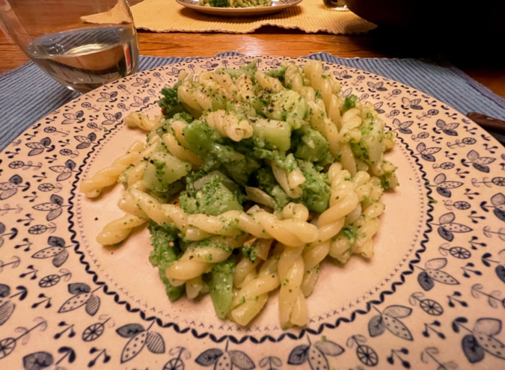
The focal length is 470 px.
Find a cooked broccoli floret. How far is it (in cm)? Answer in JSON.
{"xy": [164, 255], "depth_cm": 20.9}
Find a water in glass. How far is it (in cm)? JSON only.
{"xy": [87, 55], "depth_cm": 37.3}
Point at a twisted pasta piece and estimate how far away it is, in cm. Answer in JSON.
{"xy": [292, 288], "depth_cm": 19.5}
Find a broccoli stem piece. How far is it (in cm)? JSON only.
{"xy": [222, 288], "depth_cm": 19.9}
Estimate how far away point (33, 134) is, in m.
0.282
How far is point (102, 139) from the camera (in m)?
0.296
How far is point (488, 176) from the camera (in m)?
0.243
